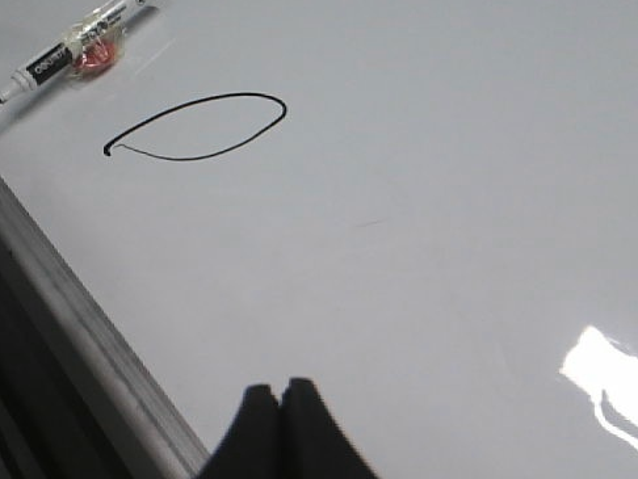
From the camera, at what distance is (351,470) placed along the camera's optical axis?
8.3 cm

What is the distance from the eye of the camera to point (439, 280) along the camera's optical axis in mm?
295

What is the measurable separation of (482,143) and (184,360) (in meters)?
0.184

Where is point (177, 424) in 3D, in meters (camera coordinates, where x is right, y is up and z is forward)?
(-0.061, -0.080, 0.273)

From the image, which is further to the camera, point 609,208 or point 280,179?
point 280,179

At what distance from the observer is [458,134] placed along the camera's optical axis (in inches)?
13.46

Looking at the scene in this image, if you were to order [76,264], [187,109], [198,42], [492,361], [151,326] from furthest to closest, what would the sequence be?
[198,42] → [187,109] → [76,264] → [151,326] → [492,361]

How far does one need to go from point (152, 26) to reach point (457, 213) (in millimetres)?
251

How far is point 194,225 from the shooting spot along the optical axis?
334 millimetres

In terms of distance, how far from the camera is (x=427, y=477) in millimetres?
248

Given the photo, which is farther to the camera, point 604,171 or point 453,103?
point 453,103

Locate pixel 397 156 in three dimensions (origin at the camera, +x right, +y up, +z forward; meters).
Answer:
(0.041, 0.043, 0.340)

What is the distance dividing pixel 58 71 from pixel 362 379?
0.909 feet

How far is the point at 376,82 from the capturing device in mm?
372

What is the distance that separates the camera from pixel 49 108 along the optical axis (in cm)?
40.2

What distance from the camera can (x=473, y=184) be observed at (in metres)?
0.322

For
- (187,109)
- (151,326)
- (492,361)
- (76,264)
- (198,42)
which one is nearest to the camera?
(492,361)

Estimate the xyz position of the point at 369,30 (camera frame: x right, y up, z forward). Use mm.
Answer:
(30, 127, 398)

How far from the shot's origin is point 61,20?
0.454 m

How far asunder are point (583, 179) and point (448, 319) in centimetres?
9.8

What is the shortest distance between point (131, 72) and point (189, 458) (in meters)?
0.254

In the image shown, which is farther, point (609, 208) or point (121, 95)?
point (121, 95)

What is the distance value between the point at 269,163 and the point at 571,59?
0.171 m
